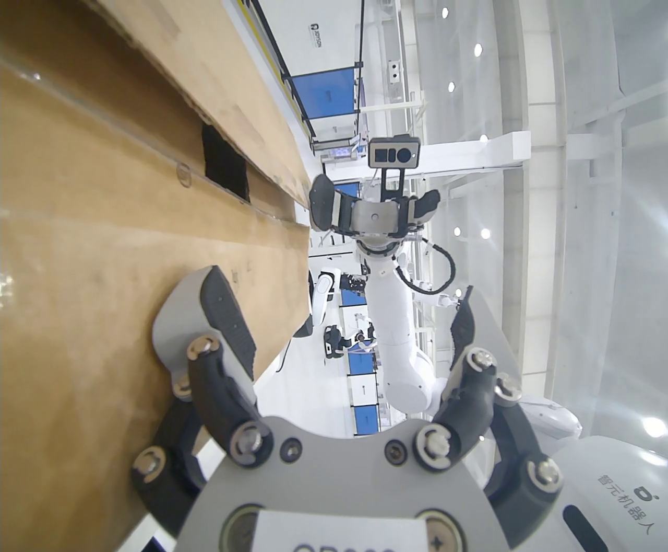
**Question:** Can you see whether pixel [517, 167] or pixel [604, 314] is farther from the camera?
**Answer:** Pixel [517, 167]

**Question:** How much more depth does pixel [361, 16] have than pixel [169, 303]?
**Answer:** Roughly 2.36 m

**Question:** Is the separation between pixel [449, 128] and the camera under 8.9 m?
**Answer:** Yes

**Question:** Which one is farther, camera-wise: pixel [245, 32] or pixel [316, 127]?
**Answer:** Pixel [316, 127]

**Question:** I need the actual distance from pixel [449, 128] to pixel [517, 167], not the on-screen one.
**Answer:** Roughly 1.78 m

